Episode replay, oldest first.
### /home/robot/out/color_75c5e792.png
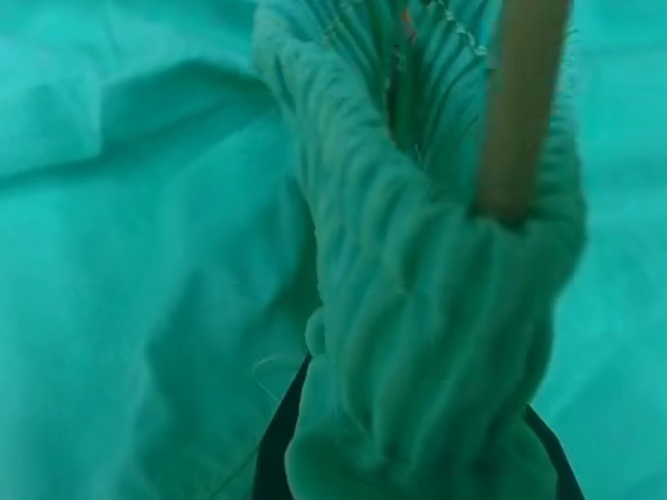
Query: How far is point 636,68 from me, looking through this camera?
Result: 12.3 cm
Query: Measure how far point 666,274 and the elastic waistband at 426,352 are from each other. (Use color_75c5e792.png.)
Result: 8.8 cm
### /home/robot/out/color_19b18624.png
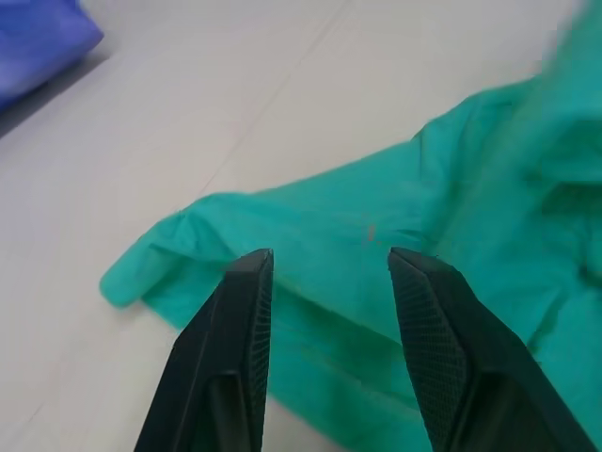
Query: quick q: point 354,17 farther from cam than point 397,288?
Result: Yes
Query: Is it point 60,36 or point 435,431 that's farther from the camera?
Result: Point 60,36
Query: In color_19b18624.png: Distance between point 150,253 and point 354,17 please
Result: 28.8 cm
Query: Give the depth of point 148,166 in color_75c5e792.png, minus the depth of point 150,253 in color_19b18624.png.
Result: -7.9 cm
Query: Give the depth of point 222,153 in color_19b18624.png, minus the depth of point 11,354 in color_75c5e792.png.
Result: 15.1 cm
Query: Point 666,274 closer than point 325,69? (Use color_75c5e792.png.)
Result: No
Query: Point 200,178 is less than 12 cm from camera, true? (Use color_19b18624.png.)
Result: No
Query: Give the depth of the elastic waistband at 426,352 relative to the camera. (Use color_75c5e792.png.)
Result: 5.6 cm
